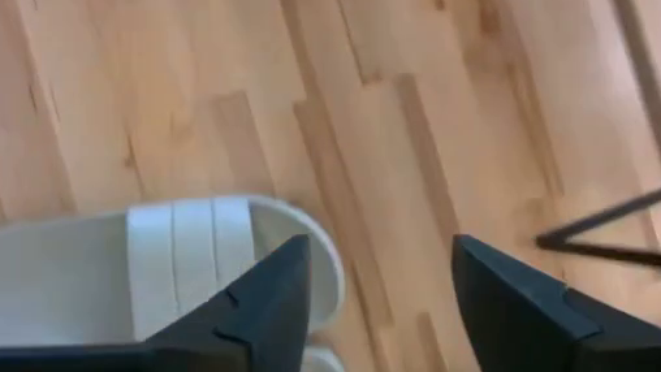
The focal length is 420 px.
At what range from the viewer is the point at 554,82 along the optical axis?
349 millimetres

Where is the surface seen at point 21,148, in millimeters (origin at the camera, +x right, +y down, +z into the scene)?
(-212, -26, 298)

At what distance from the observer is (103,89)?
1.004 feet

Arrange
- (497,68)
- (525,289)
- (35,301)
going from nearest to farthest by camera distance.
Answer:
(525,289)
(35,301)
(497,68)

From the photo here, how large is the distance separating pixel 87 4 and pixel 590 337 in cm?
35.8

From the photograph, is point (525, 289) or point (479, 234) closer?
point (525, 289)

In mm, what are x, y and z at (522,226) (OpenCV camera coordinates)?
(160, 34, 343)

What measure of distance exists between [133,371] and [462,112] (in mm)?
337

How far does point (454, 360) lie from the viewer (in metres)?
0.33

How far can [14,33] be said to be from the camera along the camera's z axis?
300 mm

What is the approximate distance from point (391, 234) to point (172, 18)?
22.9cm

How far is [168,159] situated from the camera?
310 mm

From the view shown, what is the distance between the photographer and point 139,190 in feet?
1.01

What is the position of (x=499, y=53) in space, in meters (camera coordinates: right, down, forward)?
(0.141, -0.110, 0.344)

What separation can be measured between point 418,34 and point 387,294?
0.684 ft

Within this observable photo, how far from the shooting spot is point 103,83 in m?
0.31

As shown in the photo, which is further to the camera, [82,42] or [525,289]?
[82,42]

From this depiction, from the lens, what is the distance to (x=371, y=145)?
329 millimetres

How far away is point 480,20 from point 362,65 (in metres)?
0.11

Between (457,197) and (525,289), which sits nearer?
(525,289)

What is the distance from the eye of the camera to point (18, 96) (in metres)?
0.30

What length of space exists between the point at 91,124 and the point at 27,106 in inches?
1.68

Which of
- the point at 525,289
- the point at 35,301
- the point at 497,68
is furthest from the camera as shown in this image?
the point at 497,68
